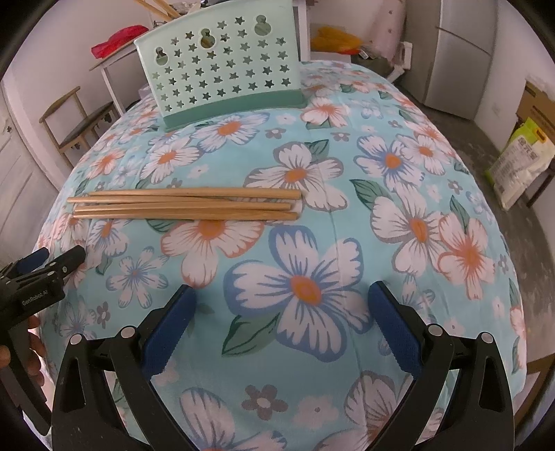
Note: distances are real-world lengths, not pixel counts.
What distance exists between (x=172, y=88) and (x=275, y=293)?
0.251m

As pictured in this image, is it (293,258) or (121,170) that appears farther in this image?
(121,170)

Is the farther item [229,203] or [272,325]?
[229,203]

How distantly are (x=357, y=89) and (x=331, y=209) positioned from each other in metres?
0.233

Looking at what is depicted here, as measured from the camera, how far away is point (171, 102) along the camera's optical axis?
20.1 cm

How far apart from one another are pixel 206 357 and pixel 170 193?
0.117 m

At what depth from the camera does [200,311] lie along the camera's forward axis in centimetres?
9.8

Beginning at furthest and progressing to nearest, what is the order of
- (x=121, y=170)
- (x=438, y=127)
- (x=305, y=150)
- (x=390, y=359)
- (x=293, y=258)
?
(x=438, y=127), (x=121, y=170), (x=305, y=150), (x=293, y=258), (x=390, y=359)

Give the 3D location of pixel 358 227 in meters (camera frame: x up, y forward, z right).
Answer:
(0.001, 0.122, 0.044)

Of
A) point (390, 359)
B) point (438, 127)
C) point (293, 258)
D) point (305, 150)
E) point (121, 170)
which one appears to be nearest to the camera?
point (390, 359)

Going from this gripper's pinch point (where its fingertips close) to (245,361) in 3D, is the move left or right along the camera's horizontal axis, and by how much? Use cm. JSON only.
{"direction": "left", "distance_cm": 1.9}

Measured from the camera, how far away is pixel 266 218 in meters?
0.126

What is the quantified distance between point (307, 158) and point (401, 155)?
8.9 centimetres

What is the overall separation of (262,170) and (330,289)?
0.306 ft

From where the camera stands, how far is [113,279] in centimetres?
10.8

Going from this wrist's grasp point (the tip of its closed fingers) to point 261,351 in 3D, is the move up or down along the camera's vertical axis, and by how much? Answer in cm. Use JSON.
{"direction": "down", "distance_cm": 2.0}

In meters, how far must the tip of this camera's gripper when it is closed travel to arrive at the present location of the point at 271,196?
0.057

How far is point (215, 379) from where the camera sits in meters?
0.077

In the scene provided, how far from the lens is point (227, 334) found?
91 mm

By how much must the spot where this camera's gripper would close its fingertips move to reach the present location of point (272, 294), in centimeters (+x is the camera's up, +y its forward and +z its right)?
(0.4, -2.7, -0.7)

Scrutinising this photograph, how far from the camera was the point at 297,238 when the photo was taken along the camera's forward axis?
119mm

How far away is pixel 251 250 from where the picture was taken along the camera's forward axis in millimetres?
116

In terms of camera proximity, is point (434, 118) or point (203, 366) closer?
point (203, 366)

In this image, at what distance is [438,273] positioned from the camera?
107 millimetres

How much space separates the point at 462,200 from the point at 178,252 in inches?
8.86

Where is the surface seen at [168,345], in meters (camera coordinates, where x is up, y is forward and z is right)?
(-0.048, 0.069, -0.048)

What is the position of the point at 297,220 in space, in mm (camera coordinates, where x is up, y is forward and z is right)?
(5, 125, 8)
